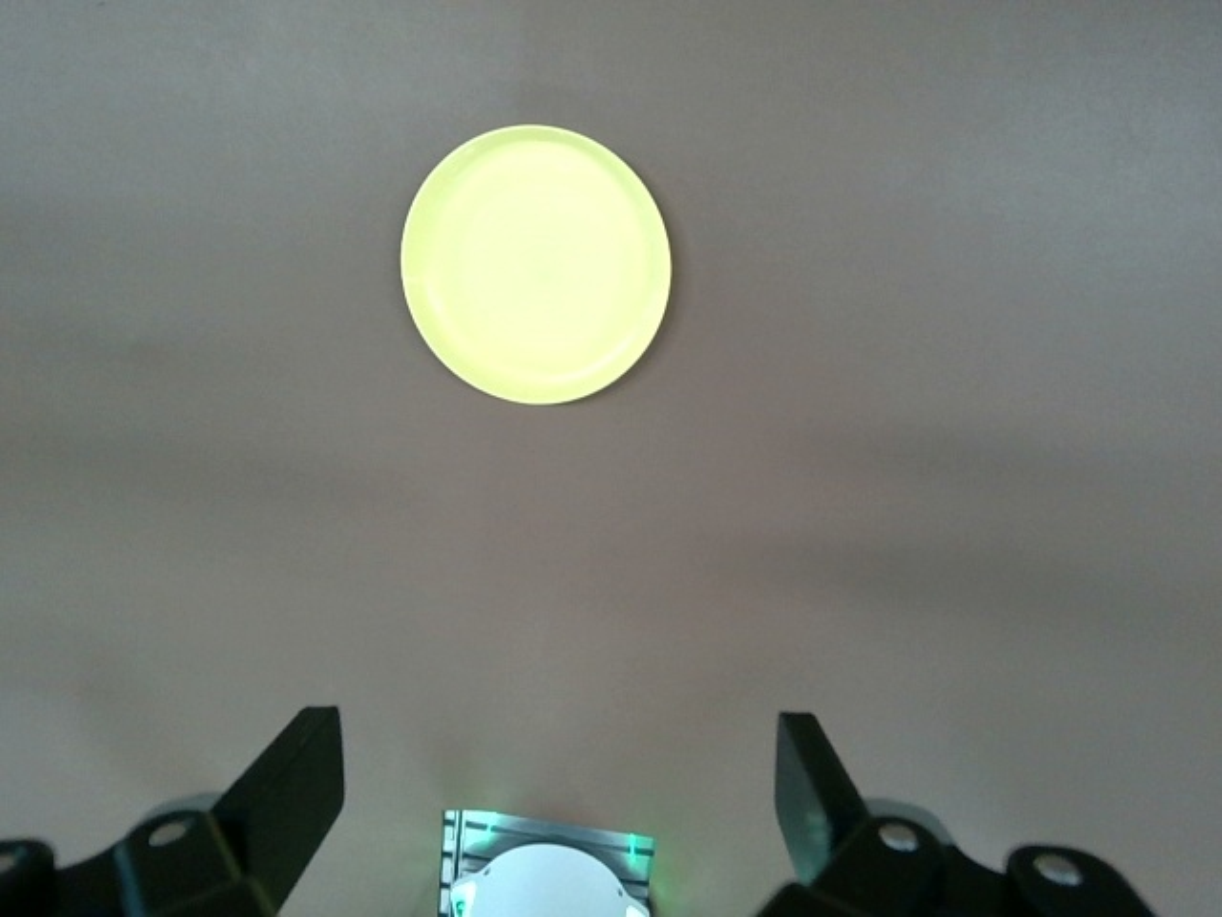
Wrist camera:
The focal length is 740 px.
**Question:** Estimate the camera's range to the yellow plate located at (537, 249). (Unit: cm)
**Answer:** About 51.0 centimetres

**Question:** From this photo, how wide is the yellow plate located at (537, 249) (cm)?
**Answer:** About 18.4 centimetres

